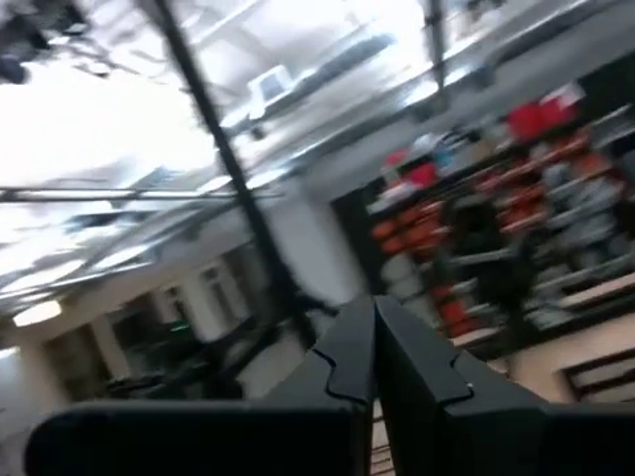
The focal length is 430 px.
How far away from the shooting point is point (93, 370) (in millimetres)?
4341

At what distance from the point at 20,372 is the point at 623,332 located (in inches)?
202.47

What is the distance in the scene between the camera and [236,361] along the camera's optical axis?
87.0 centimetres

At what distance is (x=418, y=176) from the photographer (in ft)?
7.85

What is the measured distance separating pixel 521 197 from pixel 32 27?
2.63 metres

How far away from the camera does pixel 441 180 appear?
2.32m

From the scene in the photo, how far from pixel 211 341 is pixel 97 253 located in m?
4.17

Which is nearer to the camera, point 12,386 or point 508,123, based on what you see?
point 508,123

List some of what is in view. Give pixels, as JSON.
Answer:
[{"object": "ceiling", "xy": [340, 29]}]

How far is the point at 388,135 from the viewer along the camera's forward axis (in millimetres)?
4680

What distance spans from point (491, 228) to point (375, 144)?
4235 millimetres

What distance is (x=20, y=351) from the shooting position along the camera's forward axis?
4292mm

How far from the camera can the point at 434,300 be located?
2.60 m

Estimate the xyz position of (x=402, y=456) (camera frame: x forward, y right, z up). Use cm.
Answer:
(7.9, 1.6, -4.1)

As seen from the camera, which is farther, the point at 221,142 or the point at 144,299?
the point at 144,299

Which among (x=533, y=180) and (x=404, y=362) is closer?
(x=404, y=362)

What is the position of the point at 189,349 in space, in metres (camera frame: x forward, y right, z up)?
(0.804, -0.238, -0.209)

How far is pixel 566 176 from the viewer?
199.5cm
